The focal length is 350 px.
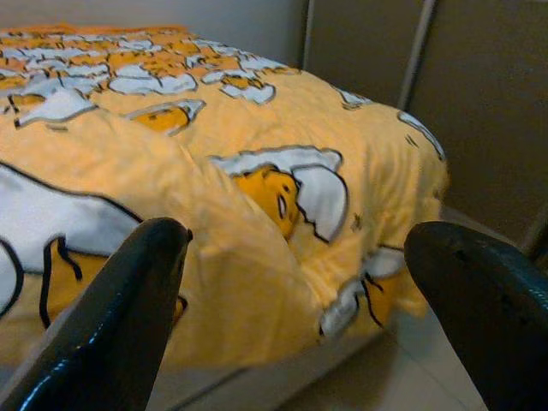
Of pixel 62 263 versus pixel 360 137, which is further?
pixel 360 137

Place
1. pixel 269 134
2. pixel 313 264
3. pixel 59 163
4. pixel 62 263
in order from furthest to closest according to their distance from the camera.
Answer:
1. pixel 269 134
2. pixel 313 264
3. pixel 59 163
4. pixel 62 263

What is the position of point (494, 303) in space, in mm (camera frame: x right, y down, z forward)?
(44, 19, 68)

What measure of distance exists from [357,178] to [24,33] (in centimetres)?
119.4

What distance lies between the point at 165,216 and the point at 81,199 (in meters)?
0.083

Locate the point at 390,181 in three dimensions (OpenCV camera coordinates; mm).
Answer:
(187, -36, 552)

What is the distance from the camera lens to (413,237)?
9.6 centimetres

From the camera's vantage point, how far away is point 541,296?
0.061m

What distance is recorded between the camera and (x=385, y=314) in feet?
1.996

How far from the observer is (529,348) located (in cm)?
6.1

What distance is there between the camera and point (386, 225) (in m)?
0.561

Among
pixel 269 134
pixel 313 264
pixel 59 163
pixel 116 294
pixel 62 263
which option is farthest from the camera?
pixel 269 134

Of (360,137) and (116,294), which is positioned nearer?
(116,294)

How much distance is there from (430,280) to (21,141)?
45.9cm

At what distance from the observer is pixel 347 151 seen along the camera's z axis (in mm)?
533

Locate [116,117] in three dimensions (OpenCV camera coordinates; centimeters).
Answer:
(-21.1, -11.7, 47.2)

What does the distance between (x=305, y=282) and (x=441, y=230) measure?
1.155 feet

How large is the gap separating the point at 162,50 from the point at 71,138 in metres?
0.705

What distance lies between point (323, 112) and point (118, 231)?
1.387 feet

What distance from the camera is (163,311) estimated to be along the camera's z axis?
81mm

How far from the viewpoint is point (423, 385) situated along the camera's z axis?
2.725 feet

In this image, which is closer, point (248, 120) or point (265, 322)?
point (265, 322)

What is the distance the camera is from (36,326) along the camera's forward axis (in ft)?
1.046
